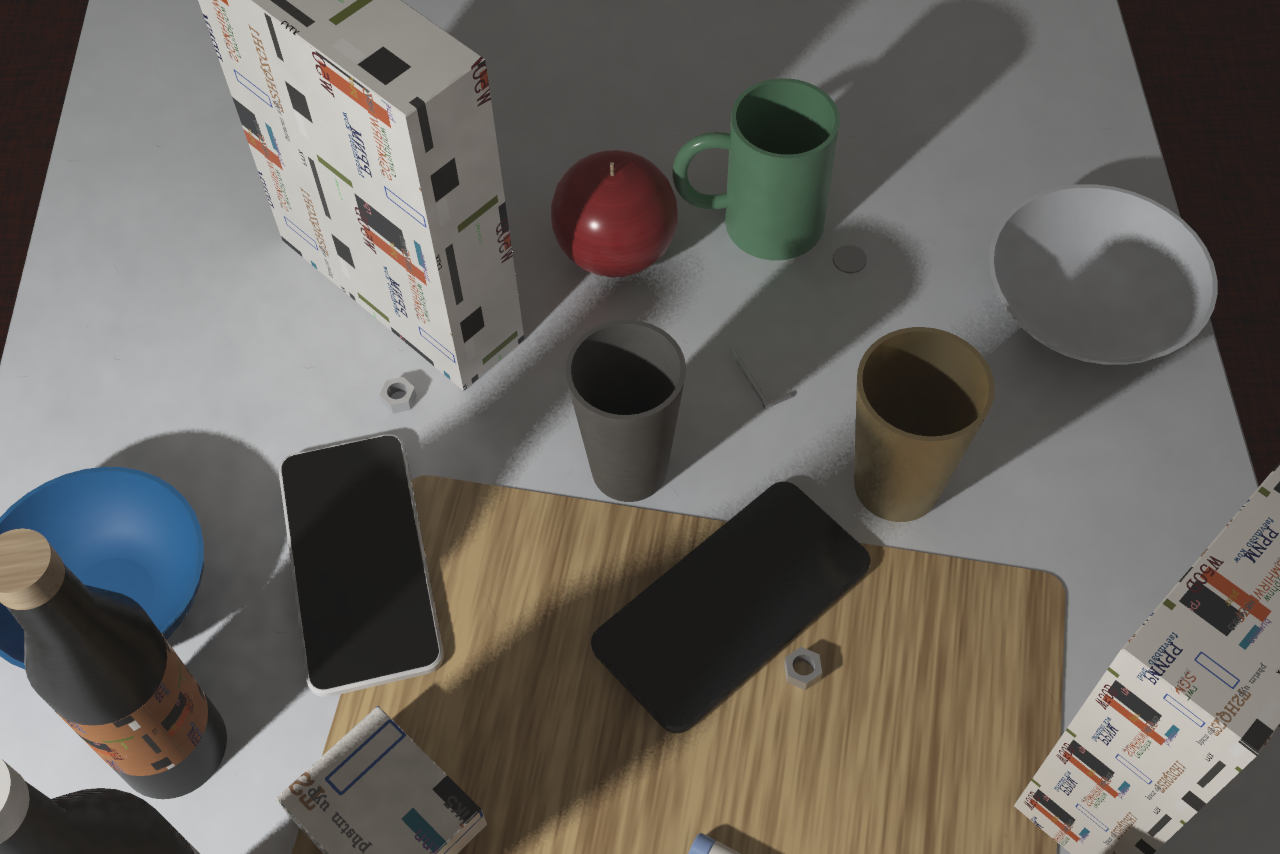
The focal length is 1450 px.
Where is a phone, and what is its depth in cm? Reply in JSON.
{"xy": [358, 566], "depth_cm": 85.0}
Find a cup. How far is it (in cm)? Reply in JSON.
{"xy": [627, 385], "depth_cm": 85.9}
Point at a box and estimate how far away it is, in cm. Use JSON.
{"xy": [381, 797], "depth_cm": 75.7}
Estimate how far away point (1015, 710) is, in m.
0.807
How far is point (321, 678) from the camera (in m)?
0.813
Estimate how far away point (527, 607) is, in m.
0.844
